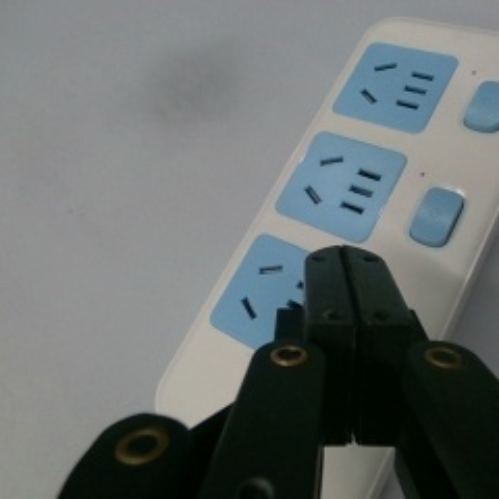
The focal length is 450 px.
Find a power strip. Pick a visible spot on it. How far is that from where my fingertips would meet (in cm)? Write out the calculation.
Where the fingertips would meet: at (330, 275), depth: about 11.2 cm
Power strip: at (394, 184), depth: about 14.1 cm
Forward = object depth - fingertip depth = 14.1 - 11.2 = 2.9 cm
Right of the fingertips: about 2.2 cm
Down from the fingertips: about -2.7 cm
Distance = sqrt(forward^2 + right^2 + down^2) = sqrt(2.9^2 + 2.2^2 + (-2.7)^2) = 4.5 cm
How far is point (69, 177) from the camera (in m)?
0.226
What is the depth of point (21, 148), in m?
0.245
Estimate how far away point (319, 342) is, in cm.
7.5
